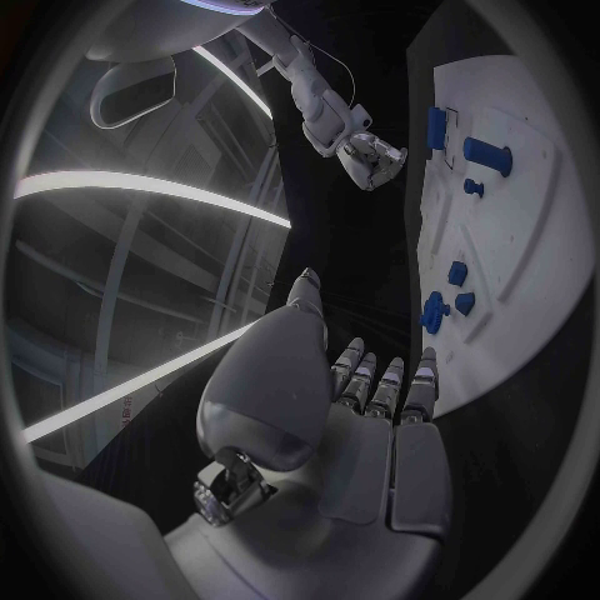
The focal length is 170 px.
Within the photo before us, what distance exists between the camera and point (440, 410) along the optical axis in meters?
0.163

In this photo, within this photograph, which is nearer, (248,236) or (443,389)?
(443,389)

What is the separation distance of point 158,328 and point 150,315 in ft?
0.597

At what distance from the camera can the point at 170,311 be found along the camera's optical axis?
1883mm

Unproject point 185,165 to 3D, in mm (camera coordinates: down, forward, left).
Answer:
(-1581, 1833, 1712)

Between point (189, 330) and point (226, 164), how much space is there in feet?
7.237

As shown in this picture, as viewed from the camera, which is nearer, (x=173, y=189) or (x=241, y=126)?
(x=173, y=189)

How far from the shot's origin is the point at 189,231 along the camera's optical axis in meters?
1.917

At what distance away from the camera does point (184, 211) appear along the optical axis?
181.3 cm

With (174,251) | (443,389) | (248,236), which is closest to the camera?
(443,389)

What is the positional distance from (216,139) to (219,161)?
330mm

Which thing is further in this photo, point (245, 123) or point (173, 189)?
point (245, 123)

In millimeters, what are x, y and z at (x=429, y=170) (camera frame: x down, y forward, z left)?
(-210, 246, -255)

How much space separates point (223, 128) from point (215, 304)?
7.698 feet

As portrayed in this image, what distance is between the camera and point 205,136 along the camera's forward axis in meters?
1.928

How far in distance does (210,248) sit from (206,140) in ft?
4.715

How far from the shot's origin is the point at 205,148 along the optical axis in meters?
1.983

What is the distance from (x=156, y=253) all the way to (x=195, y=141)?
1.506 metres

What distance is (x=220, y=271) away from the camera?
236.2 centimetres

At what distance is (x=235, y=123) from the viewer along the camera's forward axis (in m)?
2.205

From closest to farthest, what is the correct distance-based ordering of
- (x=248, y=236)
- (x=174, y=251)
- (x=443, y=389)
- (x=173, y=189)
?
1. (x=443, y=389)
2. (x=173, y=189)
3. (x=174, y=251)
4. (x=248, y=236)

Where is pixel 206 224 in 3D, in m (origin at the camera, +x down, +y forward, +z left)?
(-0.864, 2.094, 1.357)

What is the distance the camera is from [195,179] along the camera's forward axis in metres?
1.999
